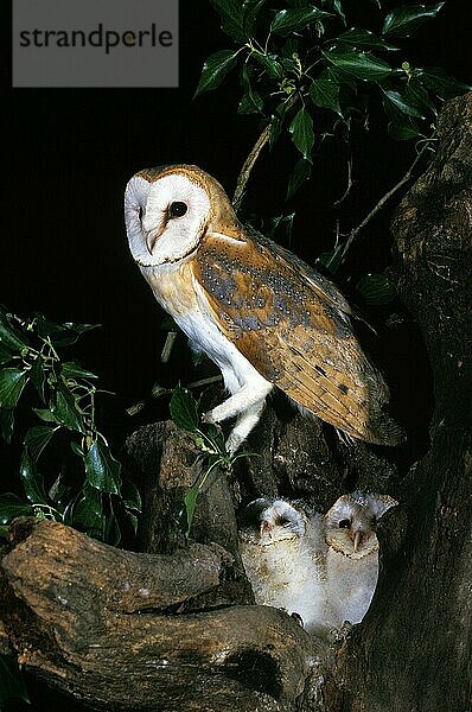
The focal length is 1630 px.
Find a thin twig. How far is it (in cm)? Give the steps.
Location: (383, 201)
Edges: (340, 259), (432, 137)
Apparent span = sqrt((432 - 340)^2 + (259 - 137)^2) = 153 px
Physical span: about 14.0 cm
Distance from the camera = focal length * physical span / apparent span = 1630 * 14.0 / 153 = 149.2 cm
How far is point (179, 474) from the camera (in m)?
1.33
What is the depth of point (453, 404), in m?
1.14
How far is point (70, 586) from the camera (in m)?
1.08
